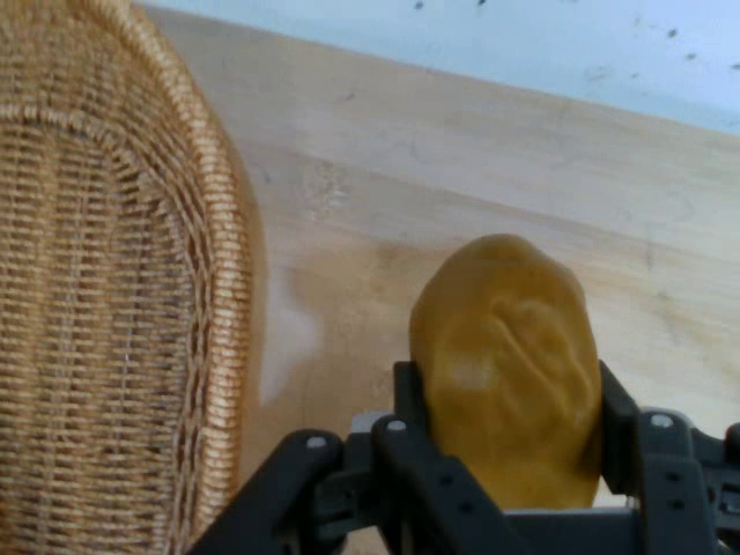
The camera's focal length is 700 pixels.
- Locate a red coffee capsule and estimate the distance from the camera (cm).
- I don't see any red coffee capsule in this image.
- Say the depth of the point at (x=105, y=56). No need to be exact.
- 27 centimetres
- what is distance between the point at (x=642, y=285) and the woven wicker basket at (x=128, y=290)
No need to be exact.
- 20 centimetres
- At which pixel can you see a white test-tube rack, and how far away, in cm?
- This image doesn't seem to have a white test-tube rack in it.
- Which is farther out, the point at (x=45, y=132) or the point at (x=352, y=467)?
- the point at (x=45, y=132)
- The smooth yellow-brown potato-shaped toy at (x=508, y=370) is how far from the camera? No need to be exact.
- 15 centimetres
